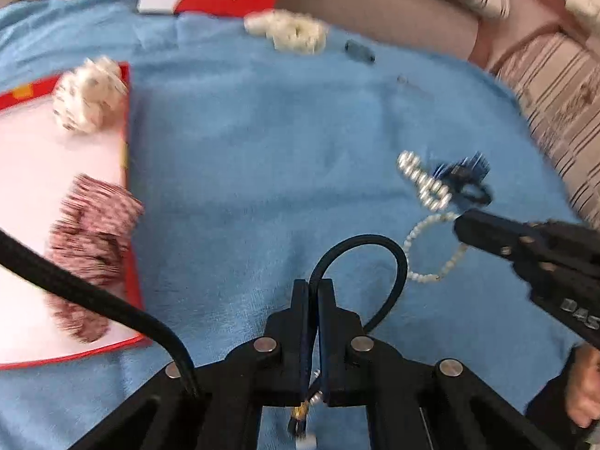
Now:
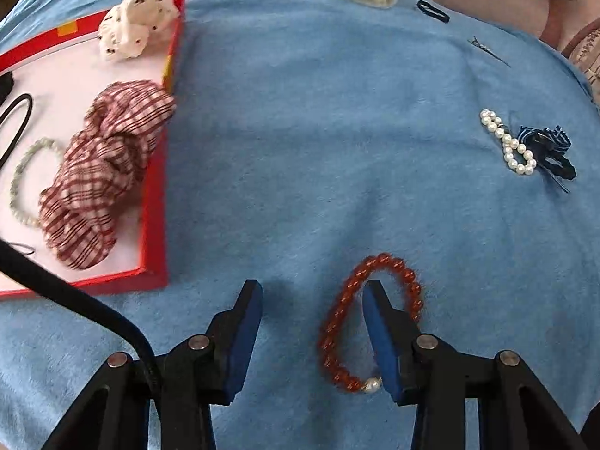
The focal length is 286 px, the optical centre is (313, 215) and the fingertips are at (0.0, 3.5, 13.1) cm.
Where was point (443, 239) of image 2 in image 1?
[360, 282]
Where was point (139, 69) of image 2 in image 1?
[96, 146]
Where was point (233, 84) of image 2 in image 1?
[177, 155]
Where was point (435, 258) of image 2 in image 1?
[355, 299]
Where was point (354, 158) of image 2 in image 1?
[282, 223]
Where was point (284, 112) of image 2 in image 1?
[222, 183]
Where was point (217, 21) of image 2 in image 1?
[159, 87]
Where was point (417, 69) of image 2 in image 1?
[340, 122]
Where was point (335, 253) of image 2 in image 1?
[274, 304]
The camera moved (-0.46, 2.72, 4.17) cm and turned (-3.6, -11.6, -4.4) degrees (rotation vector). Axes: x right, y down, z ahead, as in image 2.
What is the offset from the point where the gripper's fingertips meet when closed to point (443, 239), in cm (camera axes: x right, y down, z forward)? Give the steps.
Same point in image 1: (360, 282)
Lens distortion: small
Corrected for the turn = (360, 282) rotated by (3.6, 11.6, 4.4) degrees = (416, 272)
Parallax in y = 272 - 239 = 33 px
Pixels from centre = 272 - 215 = 57 px
Depth = (focal length * move down - pixels from centre * move ahead) / parallax = (286 * 2.72 - 57 * 4.17) / 33 = (777.92 - 237.69) / 33 = 540.23 / 33 = 16.4 cm
Right of the camera: about 8.0 cm
Down from the camera: about 1.4 cm
Offset = (right, down, depth) - fingertips = (8.0, 1.4, 16.4) - (0.0, 3.5, 13.1) = (8.0, -2.1, 3.3) cm
Would closing now pinch that exact spot? no
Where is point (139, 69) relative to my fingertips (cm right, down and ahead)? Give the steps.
Same point in image 1: (96, 146)
Lens distortion: too large to triangulate
Estimated depth: about 16.4 cm
Right of the camera: about -13.0 cm
Down from the camera: about -10.9 cm
Offset = (right, down, depth) - fingertips = (-13.0, -10.9, 16.4) - (0.0, 3.5, 13.1) = (-13.0, -14.4, 3.3) cm
Would closing now pinch that exact spot? no
